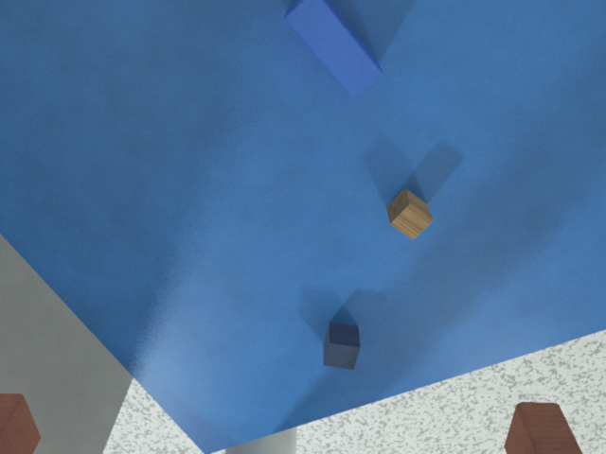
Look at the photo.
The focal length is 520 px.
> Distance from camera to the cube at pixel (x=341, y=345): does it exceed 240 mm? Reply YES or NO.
YES
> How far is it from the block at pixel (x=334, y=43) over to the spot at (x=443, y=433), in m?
Around 1.571 m
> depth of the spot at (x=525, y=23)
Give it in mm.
Around 349 mm
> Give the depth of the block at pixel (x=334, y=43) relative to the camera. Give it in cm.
Around 33.1 cm
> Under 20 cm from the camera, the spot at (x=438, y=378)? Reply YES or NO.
NO
